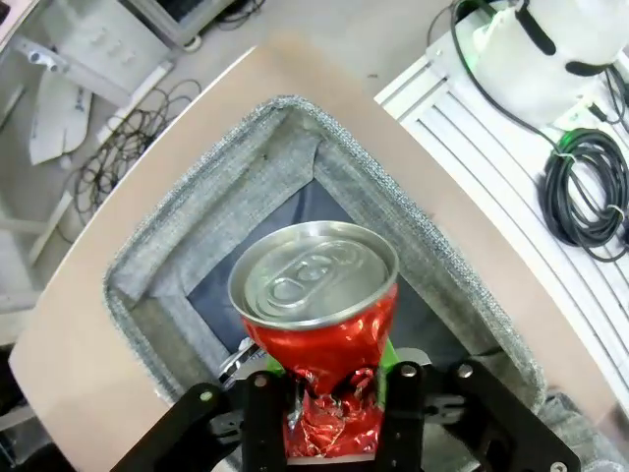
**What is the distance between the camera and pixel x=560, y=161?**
about 359 mm

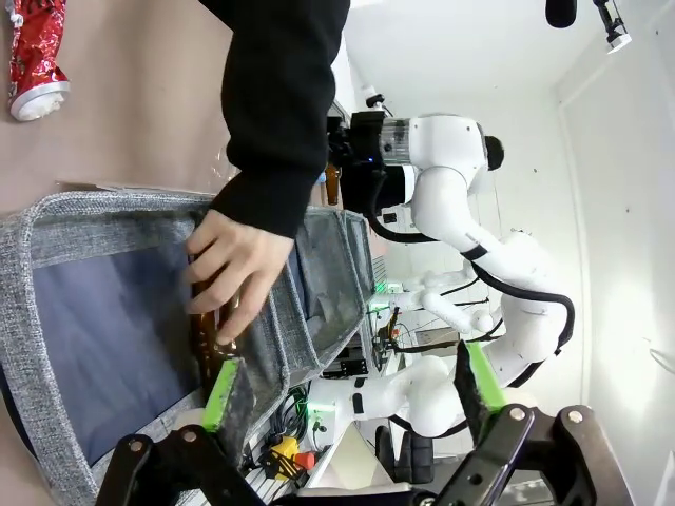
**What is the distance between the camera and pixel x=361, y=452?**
about 1175 mm

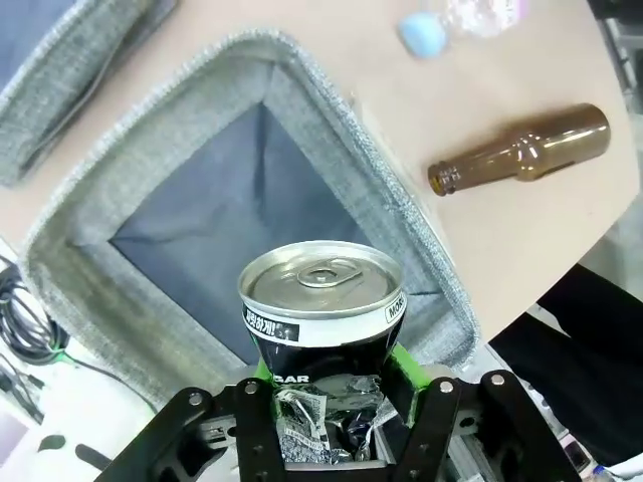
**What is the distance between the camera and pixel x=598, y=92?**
about 286 mm

